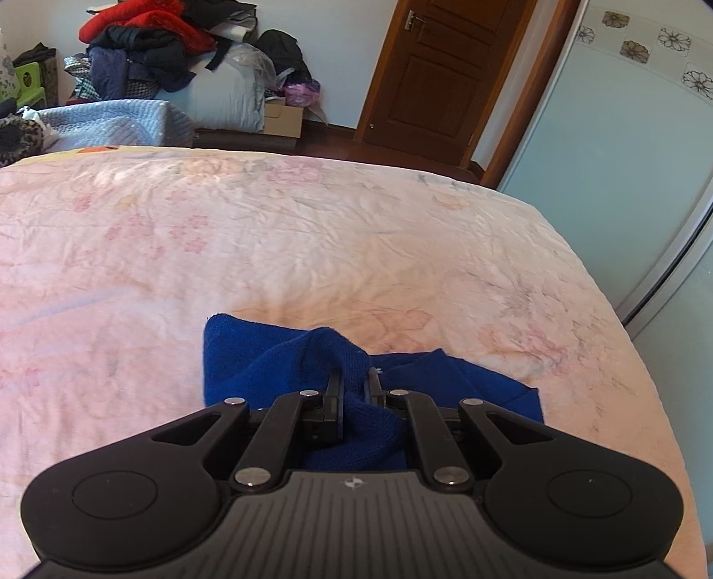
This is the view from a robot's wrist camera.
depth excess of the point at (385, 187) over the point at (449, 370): 24 centimetres
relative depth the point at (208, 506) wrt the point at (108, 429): -13 centimetres
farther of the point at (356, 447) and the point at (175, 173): the point at (175, 173)
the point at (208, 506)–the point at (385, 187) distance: 51 centimetres
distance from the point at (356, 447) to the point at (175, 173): 46 centimetres
